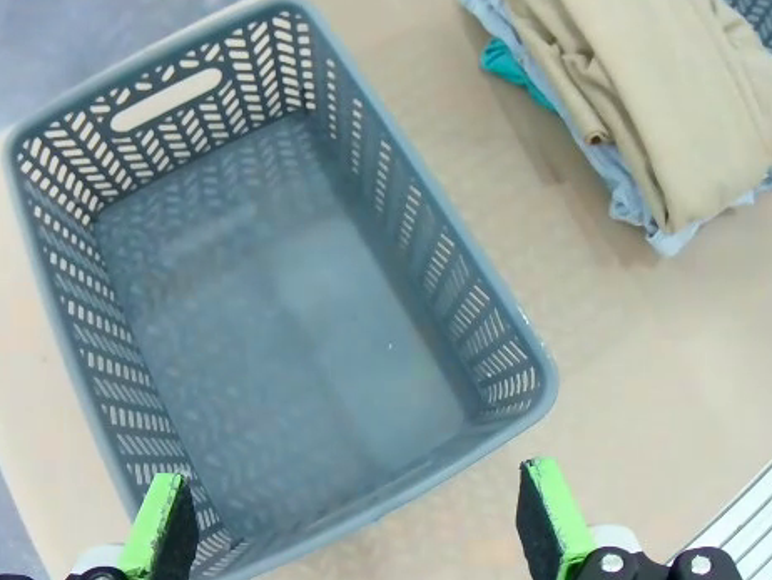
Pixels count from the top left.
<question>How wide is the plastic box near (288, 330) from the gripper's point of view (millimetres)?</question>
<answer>~221 millimeters</answer>
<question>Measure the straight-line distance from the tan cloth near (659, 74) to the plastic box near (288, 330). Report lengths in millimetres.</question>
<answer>~317 millimeters</answer>
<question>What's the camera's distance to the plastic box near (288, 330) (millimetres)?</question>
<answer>~426 millimeters</answer>
